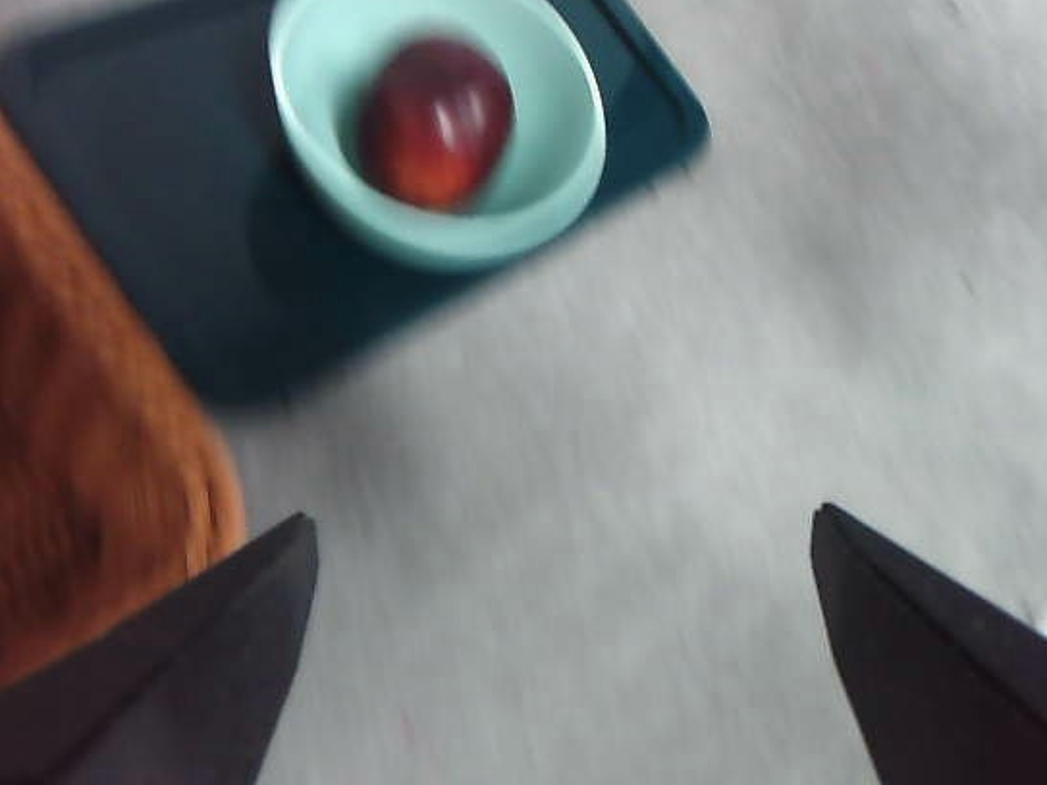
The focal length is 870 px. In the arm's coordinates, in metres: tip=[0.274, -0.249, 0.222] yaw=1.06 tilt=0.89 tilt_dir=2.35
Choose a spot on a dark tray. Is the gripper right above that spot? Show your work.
Dark tray: at (139, 108)
Where the gripper would land: (377, 682)
Gap right in the picture ≈ -0.110 m
Gap up in the picture ≈ 0.195 m
Picture right, in the arm's axes = (cos(yaw), sin(yaw)) = (cos(1.06), sin(1.06)) = (0.489, 0.872)
Picture up, in the arm's axes = (-sin(yaw), cos(yaw)) = (-0.872, 0.489)
Move = gap right * picture right + gap up * picture up = -0.110 * (0.489, 0.872) + 0.195 * (-0.872, 0.489) = (-0.224, -0.001) m
Target = tip + move = (0.274, -0.249) + (-0.224, -0.001) = (0.050, -0.250) m
Length of the move = sqrt((-0.224)^2 + (-0.001)^2) = 0.224 m
Lined up (within 0.02 m)? 0.224 >= 0.02, so no
